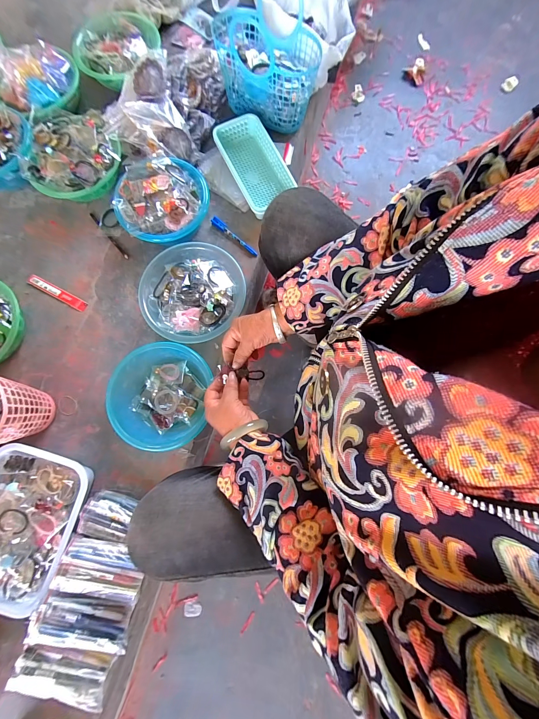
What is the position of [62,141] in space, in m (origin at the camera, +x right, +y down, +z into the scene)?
(-0.518, -0.546, 0.694)

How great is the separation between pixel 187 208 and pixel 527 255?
703 mm

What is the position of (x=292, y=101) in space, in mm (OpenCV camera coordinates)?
(60, -667, 719)

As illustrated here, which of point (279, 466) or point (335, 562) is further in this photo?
point (279, 466)

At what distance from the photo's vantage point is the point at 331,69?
30.97 inches

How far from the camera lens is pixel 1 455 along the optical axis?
573 millimetres

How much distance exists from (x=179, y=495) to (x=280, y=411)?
1.583 ft

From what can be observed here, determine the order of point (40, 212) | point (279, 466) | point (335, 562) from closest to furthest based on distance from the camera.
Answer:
point (335, 562), point (279, 466), point (40, 212)

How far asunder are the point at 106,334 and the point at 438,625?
767 millimetres

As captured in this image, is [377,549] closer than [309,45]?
Yes

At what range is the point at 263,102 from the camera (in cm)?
73.9

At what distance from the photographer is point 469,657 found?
0.130 meters

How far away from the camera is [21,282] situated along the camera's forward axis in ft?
2.387

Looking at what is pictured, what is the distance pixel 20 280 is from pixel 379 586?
0.975 metres

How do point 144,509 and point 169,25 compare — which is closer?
point 144,509

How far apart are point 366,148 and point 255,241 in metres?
0.660

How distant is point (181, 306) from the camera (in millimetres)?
648

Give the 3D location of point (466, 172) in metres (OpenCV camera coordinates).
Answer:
(0.168, -0.160, 0.237)

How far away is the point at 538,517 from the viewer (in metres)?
0.100

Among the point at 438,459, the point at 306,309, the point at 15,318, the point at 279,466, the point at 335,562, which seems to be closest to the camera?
the point at 438,459

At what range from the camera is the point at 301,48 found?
0.705 metres

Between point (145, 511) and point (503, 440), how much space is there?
0.405 meters

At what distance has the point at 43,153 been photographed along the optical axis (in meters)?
0.701
